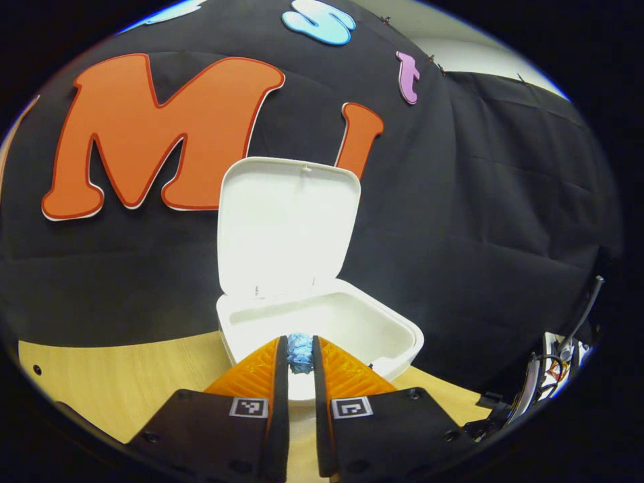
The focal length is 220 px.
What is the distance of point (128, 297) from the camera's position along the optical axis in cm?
24.3

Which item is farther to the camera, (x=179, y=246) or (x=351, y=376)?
(x=179, y=246)

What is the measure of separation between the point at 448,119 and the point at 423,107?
0.118 metres

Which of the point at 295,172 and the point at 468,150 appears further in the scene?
the point at 468,150

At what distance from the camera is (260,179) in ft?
0.732

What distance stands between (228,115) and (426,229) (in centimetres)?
62.2

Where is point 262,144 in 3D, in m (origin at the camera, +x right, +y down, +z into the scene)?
(-0.093, -0.183, 0.312)

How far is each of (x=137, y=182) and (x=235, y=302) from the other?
9.20 inches

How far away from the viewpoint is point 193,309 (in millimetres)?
352

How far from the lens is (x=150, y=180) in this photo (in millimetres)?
217

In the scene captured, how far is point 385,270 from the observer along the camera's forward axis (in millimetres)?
706

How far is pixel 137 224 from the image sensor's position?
0.743ft

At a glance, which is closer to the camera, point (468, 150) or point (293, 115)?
point (293, 115)

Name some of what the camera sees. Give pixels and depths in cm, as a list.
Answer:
- open bin (318, 327): 34.6 cm

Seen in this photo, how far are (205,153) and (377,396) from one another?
1.140 ft

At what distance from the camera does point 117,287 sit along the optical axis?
8.79 inches

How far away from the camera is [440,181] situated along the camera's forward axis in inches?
23.64

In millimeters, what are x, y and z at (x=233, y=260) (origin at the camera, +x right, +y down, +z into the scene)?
(-103, 25, 237)
